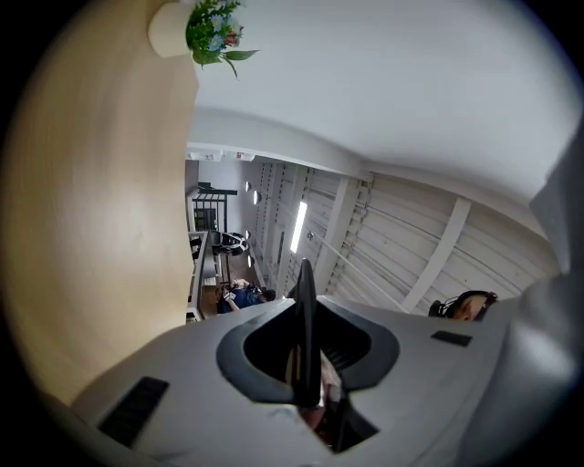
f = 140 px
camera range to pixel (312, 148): 1.30m.
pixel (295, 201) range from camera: 3.86m.
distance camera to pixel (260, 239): 5.37m.
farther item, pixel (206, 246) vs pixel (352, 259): Pixel (352, 259).
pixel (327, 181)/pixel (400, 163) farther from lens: Pixel (327, 181).
